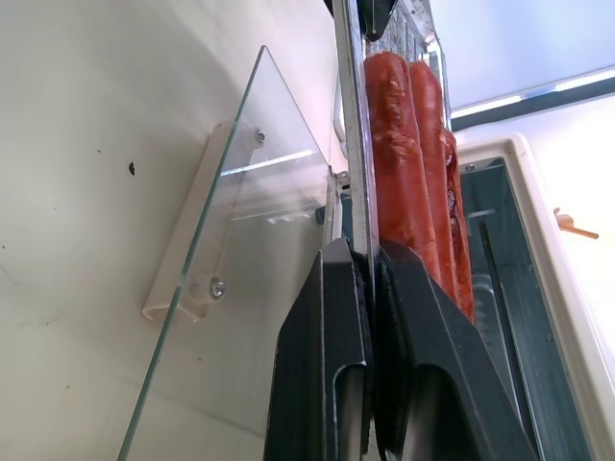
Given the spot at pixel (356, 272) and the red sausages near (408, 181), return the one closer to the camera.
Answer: The spot at pixel (356, 272) sits closer.
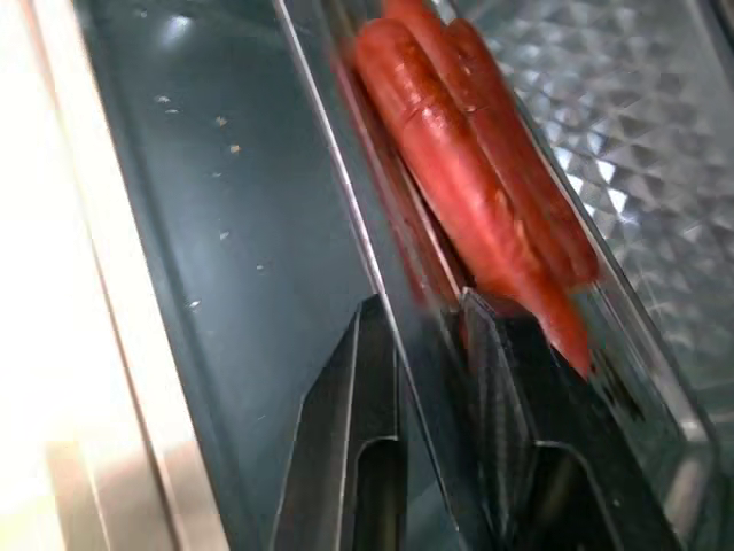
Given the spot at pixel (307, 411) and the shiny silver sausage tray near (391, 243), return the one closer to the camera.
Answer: The spot at pixel (307, 411) sits closer.
